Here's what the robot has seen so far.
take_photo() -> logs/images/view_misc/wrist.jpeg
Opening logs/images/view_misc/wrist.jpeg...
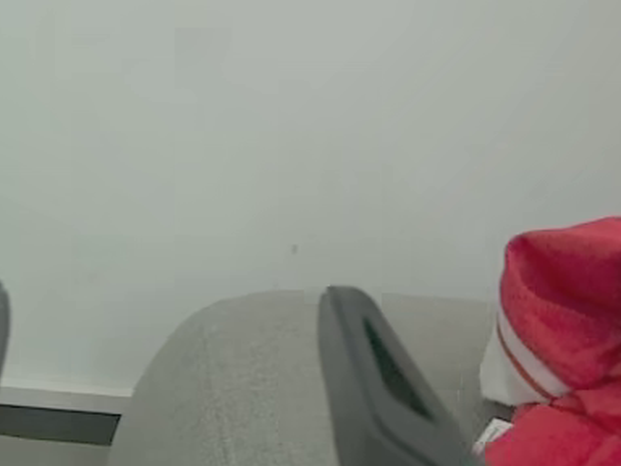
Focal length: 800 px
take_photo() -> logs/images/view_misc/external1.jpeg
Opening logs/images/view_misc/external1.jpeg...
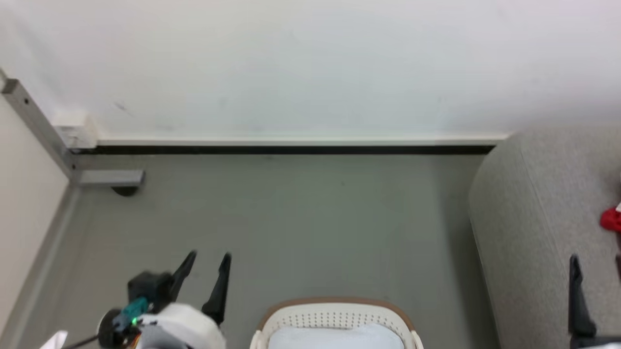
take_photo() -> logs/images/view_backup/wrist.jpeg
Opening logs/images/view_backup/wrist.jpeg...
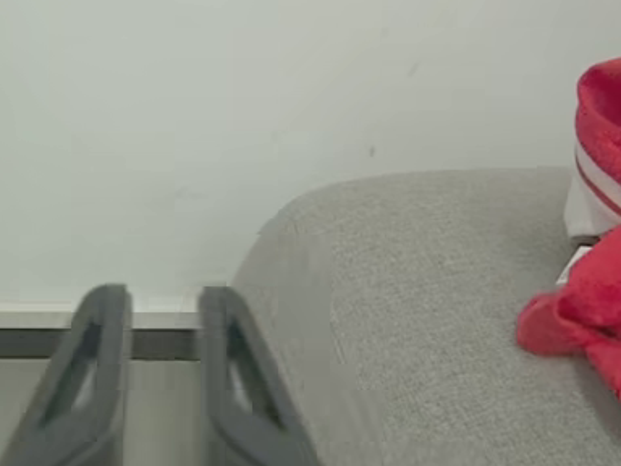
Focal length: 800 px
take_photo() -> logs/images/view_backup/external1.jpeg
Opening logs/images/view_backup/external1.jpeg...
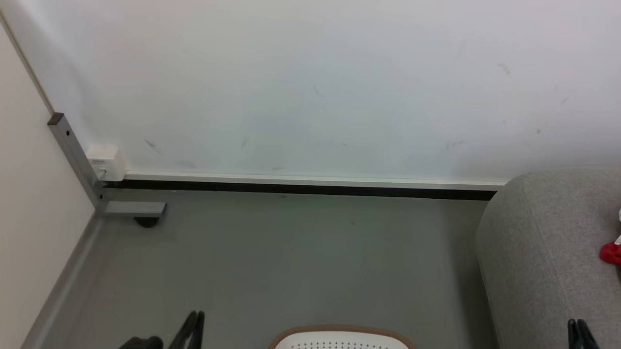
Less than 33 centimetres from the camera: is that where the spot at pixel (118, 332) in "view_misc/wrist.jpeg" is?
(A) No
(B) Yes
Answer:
(A) No
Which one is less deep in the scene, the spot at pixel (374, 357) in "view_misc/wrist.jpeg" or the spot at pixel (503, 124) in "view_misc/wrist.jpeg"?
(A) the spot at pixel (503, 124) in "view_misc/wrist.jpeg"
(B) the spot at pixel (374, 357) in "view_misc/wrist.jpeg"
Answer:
(B) the spot at pixel (374, 357) in "view_misc/wrist.jpeg"
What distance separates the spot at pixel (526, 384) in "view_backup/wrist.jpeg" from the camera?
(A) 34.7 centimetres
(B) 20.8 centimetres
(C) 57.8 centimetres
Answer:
(A) 34.7 centimetres
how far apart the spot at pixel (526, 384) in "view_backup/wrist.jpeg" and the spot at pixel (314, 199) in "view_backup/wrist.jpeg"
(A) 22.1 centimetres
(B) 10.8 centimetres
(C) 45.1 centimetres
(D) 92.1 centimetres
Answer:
(A) 22.1 centimetres
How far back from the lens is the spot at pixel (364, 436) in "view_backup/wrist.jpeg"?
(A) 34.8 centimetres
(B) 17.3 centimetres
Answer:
(A) 34.8 centimetres
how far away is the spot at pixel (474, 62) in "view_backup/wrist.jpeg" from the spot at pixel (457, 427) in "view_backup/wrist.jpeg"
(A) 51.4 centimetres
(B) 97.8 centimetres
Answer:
(A) 51.4 centimetres
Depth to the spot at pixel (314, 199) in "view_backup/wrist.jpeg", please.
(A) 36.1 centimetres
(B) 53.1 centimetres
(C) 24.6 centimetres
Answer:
(B) 53.1 centimetres
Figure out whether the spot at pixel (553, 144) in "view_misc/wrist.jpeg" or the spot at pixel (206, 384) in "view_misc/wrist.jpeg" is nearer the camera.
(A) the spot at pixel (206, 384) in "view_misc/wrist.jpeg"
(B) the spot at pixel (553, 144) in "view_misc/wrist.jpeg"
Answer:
(A) the spot at pixel (206, 384) in "view_misc/wrist.jpeg"
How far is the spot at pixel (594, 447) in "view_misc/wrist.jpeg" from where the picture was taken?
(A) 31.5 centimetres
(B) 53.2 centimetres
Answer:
(A) 31.5 centimetres
